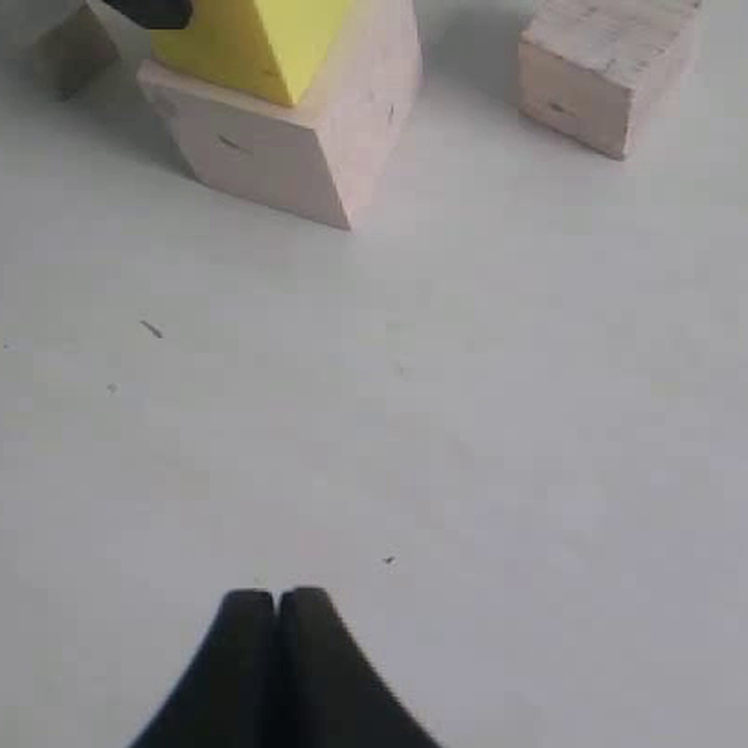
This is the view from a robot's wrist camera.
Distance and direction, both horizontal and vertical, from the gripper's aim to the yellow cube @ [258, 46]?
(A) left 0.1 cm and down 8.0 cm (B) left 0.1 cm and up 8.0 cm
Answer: (B) left 0.1 cm and up 8.0 cm
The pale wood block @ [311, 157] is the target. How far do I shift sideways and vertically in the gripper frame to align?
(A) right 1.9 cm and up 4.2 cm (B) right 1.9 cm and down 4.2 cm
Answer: (A) right 1.9 cm and up 4.2 cm
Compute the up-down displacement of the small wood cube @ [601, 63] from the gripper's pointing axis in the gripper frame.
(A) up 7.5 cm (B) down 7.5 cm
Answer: (A) up 7.5 cm
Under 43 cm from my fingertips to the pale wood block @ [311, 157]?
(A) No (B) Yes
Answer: (B) Yes
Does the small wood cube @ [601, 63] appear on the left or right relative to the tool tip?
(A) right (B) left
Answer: (A) right
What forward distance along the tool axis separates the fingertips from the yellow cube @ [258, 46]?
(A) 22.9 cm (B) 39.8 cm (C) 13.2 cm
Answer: (A) 22.9 cm
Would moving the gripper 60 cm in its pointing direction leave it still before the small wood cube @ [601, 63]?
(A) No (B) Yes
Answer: (A) No
